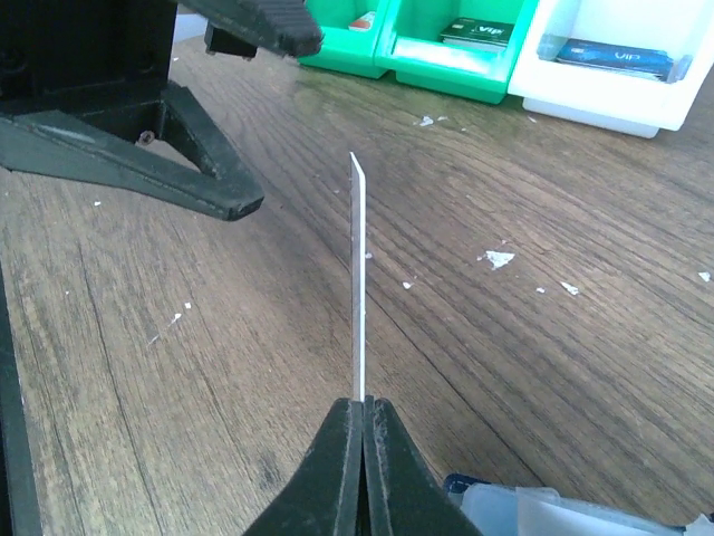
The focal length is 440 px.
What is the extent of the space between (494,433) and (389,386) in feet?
0.17

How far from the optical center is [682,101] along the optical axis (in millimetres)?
288

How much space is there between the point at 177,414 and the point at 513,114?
1.111ft

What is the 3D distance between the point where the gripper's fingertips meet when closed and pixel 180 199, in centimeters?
8.2

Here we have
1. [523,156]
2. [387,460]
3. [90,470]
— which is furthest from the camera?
[523,156]

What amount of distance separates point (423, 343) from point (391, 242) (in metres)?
0.08

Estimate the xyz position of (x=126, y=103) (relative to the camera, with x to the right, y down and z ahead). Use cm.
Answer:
(-7.8, -5.6, 14.8)

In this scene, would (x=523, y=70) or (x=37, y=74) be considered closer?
(x=37, y=74)

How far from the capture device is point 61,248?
0.29 metres

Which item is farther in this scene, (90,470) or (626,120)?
(626,120)

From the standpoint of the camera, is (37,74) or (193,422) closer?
(37,74)

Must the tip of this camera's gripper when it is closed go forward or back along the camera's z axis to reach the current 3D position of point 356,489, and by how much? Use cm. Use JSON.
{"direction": "back", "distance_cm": 3.3}

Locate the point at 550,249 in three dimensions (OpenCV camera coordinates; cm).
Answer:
(11.8, -1.1, 26.2)

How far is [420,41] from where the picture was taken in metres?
0.37

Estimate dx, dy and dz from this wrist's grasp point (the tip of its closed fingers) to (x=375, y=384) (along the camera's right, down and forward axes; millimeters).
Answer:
(8, 22, 115)

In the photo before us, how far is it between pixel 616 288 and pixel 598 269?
0.01 meters

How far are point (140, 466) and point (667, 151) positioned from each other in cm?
39.2

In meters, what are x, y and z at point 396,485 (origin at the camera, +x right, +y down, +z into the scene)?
(0.006, 0.030, 0.060)

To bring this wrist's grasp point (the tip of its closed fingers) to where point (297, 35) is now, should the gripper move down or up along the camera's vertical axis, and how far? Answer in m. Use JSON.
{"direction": "up", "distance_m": 0.087}

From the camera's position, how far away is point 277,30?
9.4 centimetres

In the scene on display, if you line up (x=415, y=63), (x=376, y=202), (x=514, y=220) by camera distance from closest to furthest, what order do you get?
(x=514, y=220), (x=376, y=202), (x=415, y=63)

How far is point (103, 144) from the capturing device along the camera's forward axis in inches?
4.89

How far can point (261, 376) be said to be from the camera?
21.7cm

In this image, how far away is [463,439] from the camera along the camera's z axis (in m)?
0.19

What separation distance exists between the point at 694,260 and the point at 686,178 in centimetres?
8.4

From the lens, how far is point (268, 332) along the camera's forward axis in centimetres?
23.5

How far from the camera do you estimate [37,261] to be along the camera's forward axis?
0.28 m
